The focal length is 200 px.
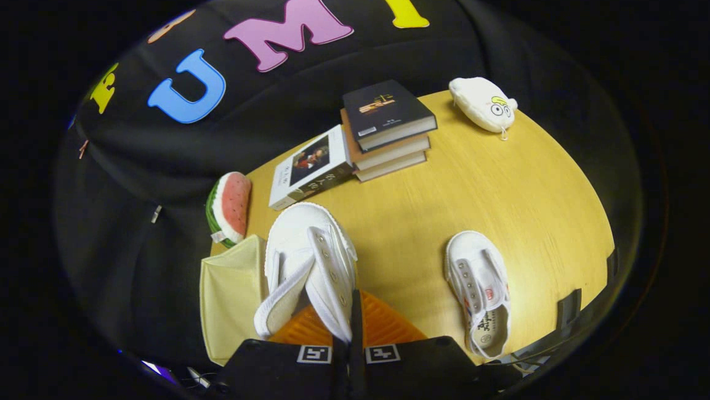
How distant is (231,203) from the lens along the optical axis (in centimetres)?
53.6

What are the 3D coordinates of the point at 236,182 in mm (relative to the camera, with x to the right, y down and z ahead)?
(-396, -72, 593)

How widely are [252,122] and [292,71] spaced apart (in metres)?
0.271

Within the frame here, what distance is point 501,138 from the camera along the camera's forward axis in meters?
0.372

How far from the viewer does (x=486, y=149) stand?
37.8 centimetres

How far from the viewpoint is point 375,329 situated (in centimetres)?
8.2

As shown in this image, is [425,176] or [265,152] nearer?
[425,176]

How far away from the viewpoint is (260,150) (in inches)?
29.69

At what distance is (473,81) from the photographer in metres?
0.362

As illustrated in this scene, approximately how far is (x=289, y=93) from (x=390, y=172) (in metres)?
0.498

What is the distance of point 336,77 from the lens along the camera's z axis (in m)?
0.583

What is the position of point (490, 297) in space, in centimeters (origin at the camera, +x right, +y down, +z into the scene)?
(18.6, 14.6, 19.6)

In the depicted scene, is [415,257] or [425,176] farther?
[425,176]

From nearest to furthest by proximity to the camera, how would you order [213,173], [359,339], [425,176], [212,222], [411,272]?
[359,339]
[411,272]
[425,176]
[212,222]
[213,173]

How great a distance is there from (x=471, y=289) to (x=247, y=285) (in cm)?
44.6

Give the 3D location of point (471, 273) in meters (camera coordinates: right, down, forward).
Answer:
(0.164, 0.114, 0.231)

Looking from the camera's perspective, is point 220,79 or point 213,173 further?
point 213,173

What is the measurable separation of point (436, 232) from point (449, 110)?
434mm

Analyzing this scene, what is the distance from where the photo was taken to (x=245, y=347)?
51 mm

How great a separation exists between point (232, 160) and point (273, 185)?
0.378 m

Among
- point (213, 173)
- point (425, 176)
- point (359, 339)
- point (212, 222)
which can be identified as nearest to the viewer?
point (359, 339)

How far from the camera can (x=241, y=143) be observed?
2.303ft

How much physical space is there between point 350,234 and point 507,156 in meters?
0.402
